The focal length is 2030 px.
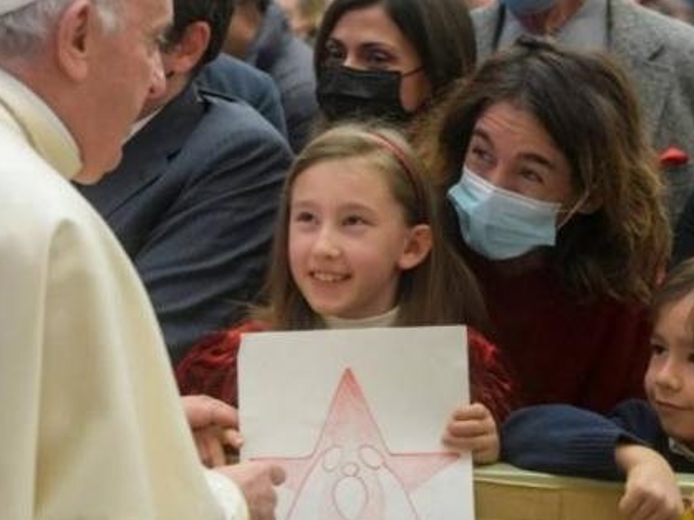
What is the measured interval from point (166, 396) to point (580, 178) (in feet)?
4.39

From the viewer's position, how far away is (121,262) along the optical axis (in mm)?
2673

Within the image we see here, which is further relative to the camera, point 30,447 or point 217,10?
point 217,10

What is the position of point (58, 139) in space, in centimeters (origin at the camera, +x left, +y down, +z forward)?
(39, -16, 273)

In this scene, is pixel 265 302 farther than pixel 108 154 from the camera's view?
Yes

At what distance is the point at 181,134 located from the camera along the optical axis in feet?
13.1

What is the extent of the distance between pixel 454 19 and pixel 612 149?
32.0 inches

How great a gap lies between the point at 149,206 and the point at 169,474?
4.28ft

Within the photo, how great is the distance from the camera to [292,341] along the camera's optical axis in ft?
10.7

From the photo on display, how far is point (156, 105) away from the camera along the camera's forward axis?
3.97 m

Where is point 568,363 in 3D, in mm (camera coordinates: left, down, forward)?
(-414, 193, 3780)

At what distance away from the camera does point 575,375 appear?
3780mm

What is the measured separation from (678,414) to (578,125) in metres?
0.65

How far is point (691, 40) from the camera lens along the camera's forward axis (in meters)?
4.91

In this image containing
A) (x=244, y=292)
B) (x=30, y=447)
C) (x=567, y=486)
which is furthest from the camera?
(x=244, y=292)

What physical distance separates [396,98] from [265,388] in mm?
1274

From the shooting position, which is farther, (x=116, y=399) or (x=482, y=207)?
(x=482, y=207)

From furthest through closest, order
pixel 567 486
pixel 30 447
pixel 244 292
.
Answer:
pixel 244 292 > pixel 567 486 > pixel 30 447

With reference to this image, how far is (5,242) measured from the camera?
2.50 metres

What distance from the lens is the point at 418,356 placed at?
3.25 m

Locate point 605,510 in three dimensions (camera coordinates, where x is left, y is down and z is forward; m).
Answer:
(-0.41, 0.40, 3.21)

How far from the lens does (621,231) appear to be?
12.4 ft

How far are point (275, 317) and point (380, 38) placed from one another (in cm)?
105
